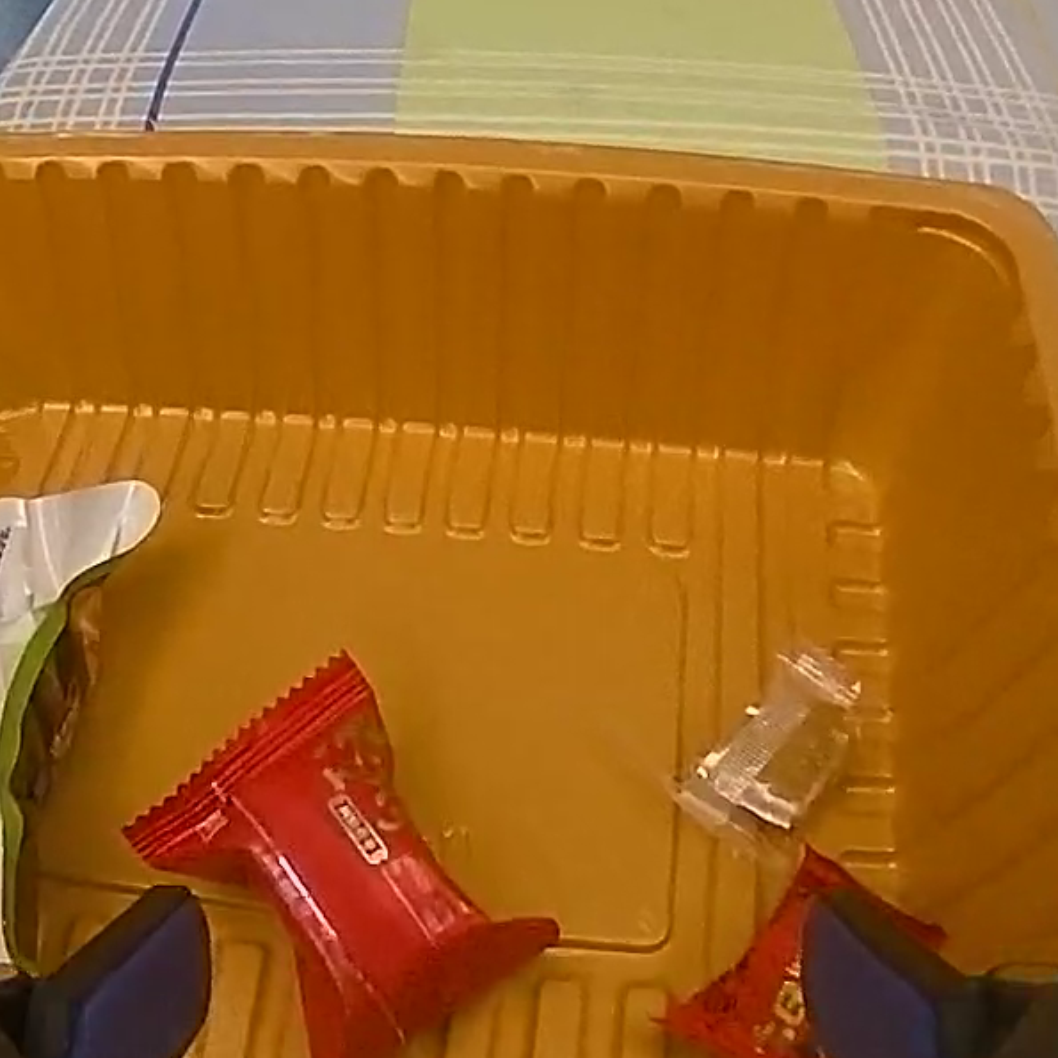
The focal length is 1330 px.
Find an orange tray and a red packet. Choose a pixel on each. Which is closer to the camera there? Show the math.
Orange tray: pixel (434, 192), depth: about 27.1 cm
Red packet: pixel (345, 877), depth: about 21.1 cm
Comparison: 21.1 < 27.1
Answer: red packet
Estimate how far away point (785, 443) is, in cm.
30.0
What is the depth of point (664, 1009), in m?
0.230
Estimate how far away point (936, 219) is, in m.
0.262
